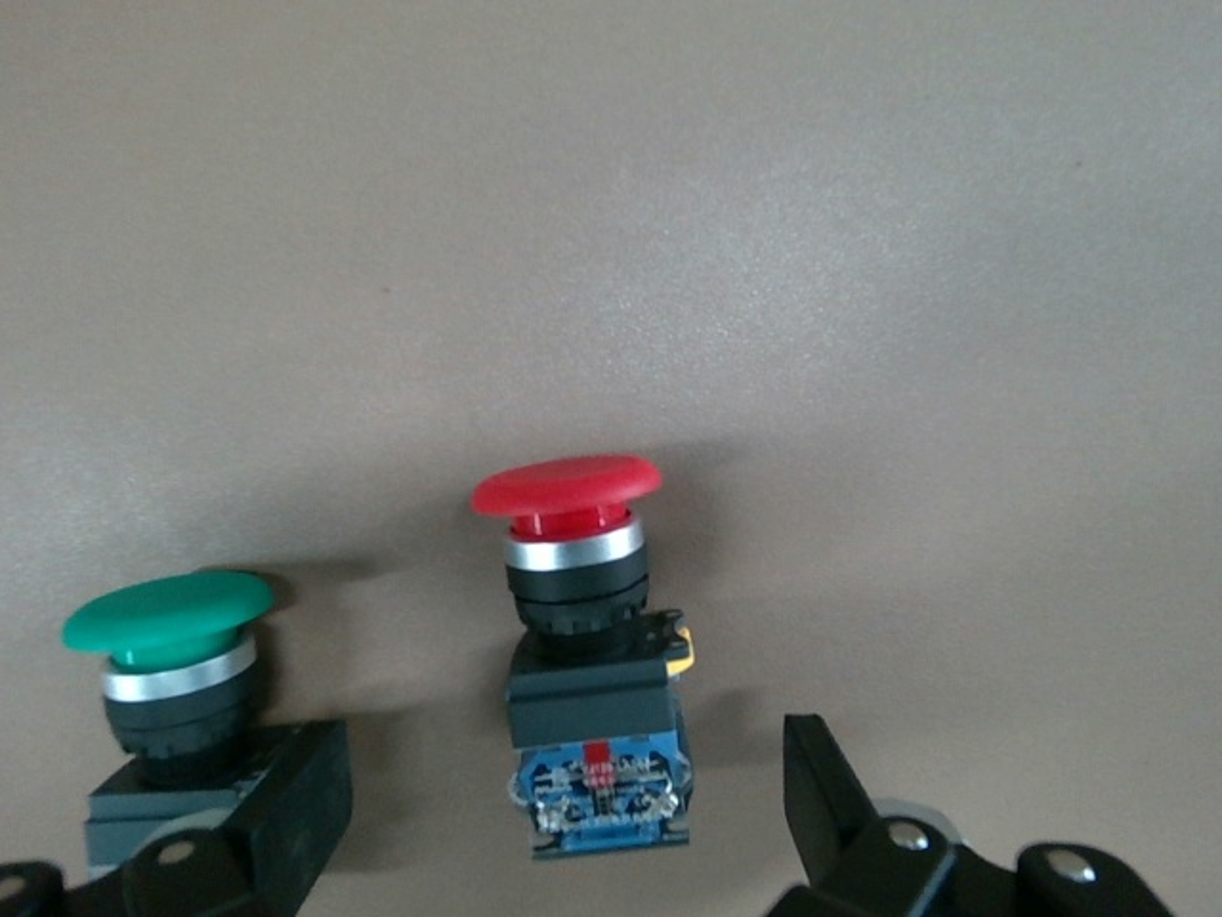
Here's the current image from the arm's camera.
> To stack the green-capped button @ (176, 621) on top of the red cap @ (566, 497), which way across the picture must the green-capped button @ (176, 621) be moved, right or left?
right
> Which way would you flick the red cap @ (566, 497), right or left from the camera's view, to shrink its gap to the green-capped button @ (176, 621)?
left
